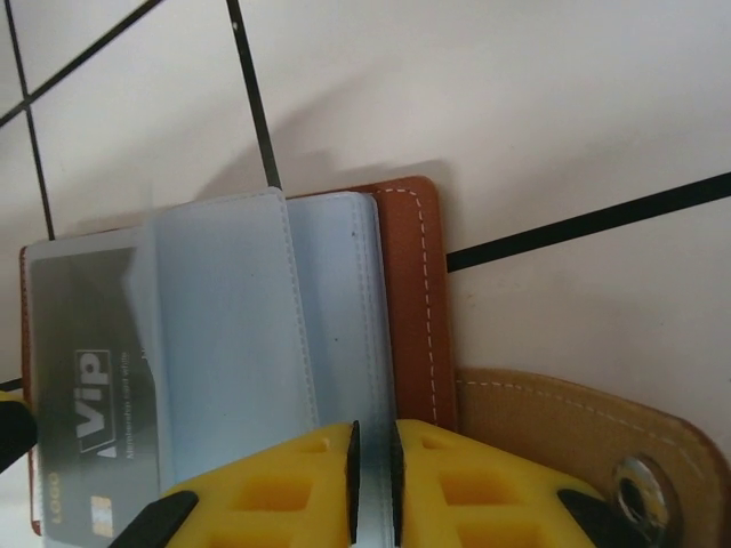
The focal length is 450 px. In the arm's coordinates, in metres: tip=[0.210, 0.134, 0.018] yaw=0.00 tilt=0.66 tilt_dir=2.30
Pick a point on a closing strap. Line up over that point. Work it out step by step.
Closing strap: pixel (548, 422)
Where the gripper would land: (375, 445)
Gap right in the image ≈ 0.033 m
Gap up in the image ≈ 0.007 m
Image right, in the arm's axes = (cos(yaw), sin(yaw)) = (cos(0.00), sin(0.00)) = (1.000, 0.000)
Image up, in the arm's axes = (-sin(yaw), cos(yaw)) = (0.000, 1.000)
Move = gap right × image right + gap up × image up = 0.033 × (1.000, 0.000) + 0.007 × (0.000, 1.000) = (0.033, 0.007) m
Target = tip + move = (0.210, 0.134) + (0.033, 0.007) = (0.243, 0.141) m
Distance to move = √(0.033² + 0.007²) = 0.034 m
Lined up already (within 0.02 m)? 0.034 ≥ 0.02, so no
